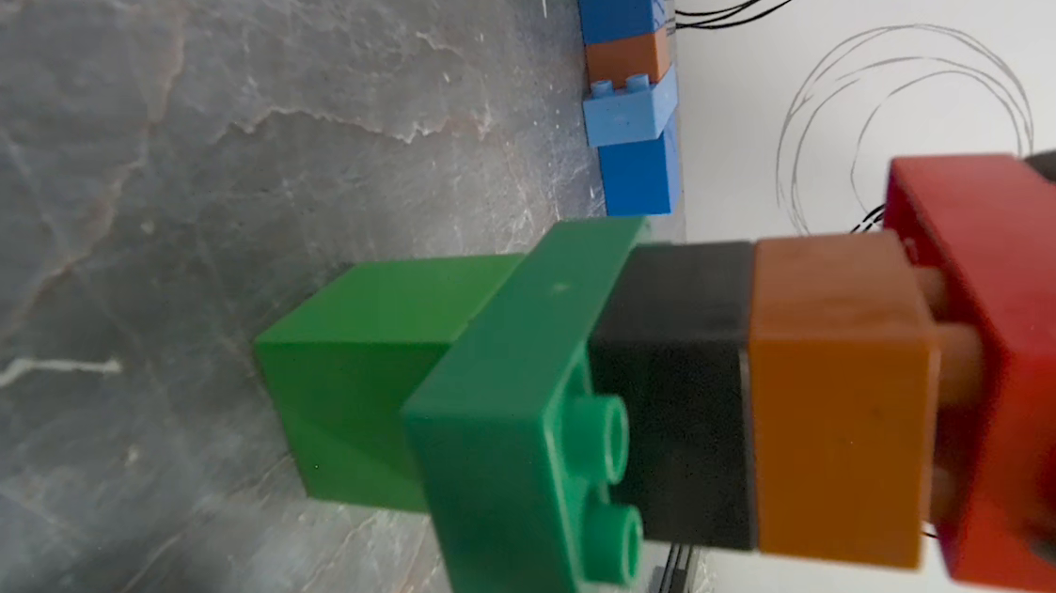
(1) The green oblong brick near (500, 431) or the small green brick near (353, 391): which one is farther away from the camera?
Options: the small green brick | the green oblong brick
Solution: the small green brick
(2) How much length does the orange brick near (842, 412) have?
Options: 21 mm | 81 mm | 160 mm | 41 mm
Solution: 41 mm
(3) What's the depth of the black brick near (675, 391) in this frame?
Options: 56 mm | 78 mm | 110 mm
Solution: 78 mm
